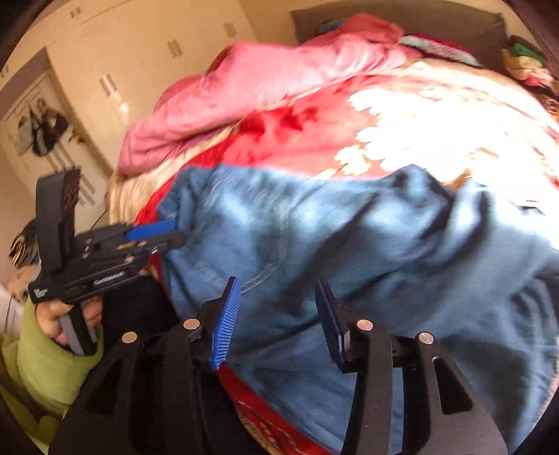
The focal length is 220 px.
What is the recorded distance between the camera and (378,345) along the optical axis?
61 mm

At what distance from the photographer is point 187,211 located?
0.218 meters

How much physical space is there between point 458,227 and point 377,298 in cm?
7.3

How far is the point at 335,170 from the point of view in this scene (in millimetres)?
229

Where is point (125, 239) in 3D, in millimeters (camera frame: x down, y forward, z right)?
(10, 198, -172)

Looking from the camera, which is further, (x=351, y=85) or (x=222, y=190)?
(x=351, y=85)

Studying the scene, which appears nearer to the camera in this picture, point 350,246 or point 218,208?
point 350,246

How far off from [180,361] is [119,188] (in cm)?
71.9

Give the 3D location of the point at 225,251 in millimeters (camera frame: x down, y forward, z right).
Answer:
(18, 188, -46)

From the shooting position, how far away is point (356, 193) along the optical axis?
179 millimetres

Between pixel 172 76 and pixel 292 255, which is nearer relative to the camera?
pixel 292 255

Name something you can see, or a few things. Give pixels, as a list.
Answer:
- green sleeve (37, 364)
- wardrobe doors (147, 52)

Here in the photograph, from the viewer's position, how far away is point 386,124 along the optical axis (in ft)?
0.839

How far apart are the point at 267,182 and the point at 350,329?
17.0 cm

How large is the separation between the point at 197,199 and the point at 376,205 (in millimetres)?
179

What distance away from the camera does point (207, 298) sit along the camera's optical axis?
0.167 m

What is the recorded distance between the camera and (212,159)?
339 mm

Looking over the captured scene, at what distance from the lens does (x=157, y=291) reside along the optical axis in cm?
23.1
